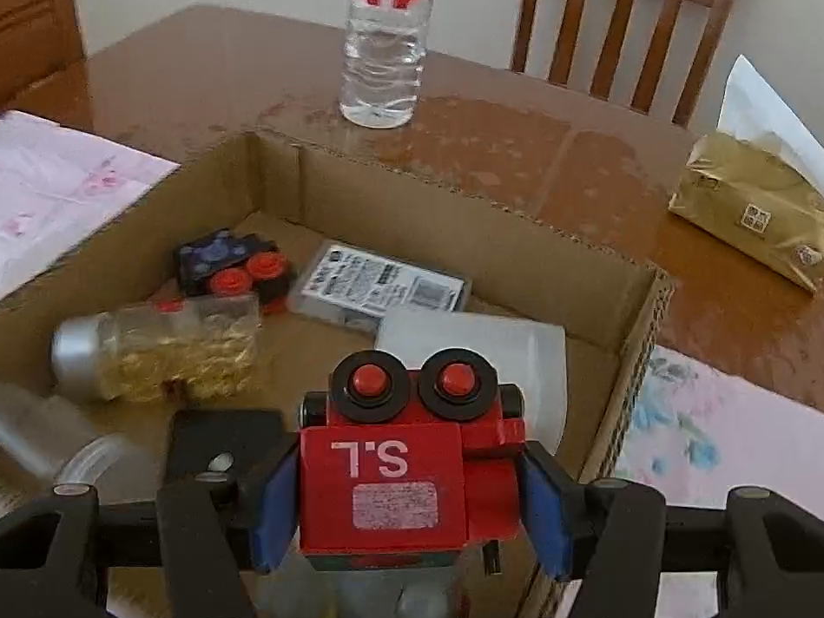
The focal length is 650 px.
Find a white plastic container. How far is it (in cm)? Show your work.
Location: (524, 351)
Endpoints: (417, 307), (567, 396)
Size in pixels = sqrt((567 - 417)**2 + (396 - 307)**2) = 174 px
True size ~ 7.8 cm
Distance from the camera = focal length * true size / size in pixels = 650 * 7.8 / 174 = 29.1 cm
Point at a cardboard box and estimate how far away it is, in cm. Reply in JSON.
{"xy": [297, 193], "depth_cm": 37.5}
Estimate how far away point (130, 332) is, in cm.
25.9
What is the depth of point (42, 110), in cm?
50.1
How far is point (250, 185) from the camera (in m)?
0.38
